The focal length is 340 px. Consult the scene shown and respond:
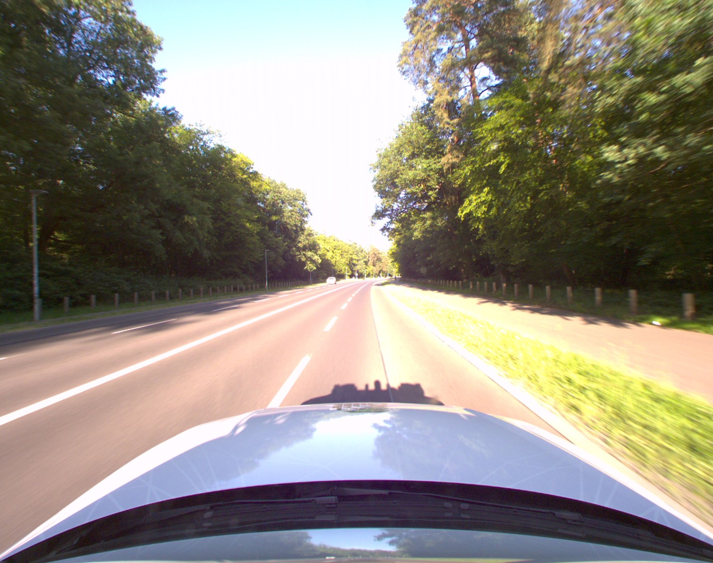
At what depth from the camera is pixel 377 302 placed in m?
19.5

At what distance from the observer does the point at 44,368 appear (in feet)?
19.3

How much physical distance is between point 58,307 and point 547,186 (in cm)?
2467

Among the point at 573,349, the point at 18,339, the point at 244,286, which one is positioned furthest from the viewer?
the point at 244,286

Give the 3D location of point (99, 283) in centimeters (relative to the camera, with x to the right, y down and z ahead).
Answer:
(-1494, 14, 1962)

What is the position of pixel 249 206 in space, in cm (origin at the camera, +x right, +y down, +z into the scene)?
(-1355, -932, 4243)

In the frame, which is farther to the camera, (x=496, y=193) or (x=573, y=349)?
(x=496, y=193)

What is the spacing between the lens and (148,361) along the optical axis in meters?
6.21

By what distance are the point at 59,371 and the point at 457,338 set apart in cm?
773

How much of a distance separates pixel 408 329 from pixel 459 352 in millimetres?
2936

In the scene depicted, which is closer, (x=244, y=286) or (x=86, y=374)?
(x=86, y=374)

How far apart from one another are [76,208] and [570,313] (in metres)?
23.0

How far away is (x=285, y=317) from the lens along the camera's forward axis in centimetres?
1287

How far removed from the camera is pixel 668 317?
30.2 ft

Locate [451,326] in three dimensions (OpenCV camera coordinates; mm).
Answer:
(2716, 1282, 9722)

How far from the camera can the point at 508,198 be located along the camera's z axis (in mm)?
17904

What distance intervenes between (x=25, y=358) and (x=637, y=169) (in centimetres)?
1513

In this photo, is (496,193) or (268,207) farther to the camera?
(268,207)

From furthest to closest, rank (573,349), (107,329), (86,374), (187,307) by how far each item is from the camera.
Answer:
(187,307) → (107,329) → (573,349) → (86,374)

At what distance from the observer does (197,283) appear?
102ft

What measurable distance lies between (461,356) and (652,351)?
341cm

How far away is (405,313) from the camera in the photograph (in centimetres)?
1359

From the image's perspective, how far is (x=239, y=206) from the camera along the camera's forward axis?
120 ft
